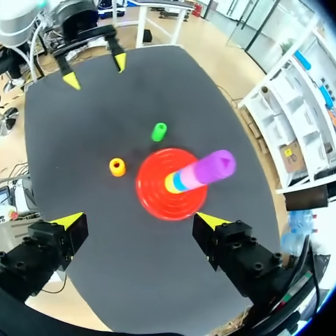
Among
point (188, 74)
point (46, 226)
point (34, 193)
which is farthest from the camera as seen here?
point (188, 74)

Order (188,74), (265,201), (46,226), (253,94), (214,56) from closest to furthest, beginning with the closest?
(46,226), (265,201), (188,74), (253,94), (214,56)

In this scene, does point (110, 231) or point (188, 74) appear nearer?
point (110, 231)

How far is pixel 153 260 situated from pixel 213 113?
45.2 centimetres

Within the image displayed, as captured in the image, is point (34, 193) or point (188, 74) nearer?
point (34, 193)

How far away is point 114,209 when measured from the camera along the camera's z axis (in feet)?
1.01

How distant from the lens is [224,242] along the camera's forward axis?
2.70 inches

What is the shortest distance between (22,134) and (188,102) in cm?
160.5

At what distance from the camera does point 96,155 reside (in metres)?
0.33

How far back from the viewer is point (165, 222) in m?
0.33

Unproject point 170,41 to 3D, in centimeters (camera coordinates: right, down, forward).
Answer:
(12.1, -177.6, 153.1)

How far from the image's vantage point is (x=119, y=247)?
0.29 meters

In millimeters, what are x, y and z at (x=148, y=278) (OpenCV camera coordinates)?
(-37, 274, 287)

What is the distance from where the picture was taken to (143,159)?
0.35 meters

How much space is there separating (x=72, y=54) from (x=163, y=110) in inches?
70.26

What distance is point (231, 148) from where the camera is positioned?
42.8 centimetres

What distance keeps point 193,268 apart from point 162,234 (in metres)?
0.13

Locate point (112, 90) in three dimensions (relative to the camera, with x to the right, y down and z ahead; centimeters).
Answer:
(-15.9, -23.2, 37.5)

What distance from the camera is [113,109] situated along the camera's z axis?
0.36 metres

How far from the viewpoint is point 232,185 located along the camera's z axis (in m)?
0.40

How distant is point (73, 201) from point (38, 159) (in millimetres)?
158

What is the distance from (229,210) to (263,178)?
0.19 m

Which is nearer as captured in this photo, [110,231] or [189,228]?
[110,231]
